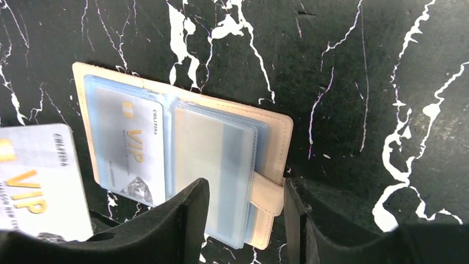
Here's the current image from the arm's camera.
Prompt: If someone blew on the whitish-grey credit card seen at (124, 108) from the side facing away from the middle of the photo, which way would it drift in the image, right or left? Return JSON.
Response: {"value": "right"}

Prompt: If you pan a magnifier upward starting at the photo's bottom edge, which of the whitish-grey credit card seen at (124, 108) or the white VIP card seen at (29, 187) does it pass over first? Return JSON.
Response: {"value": "the white VIP card"}

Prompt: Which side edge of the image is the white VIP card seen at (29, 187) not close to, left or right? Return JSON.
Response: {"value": "right"}

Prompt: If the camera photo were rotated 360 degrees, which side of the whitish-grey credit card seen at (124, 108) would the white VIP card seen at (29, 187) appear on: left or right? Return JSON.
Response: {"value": "left"}

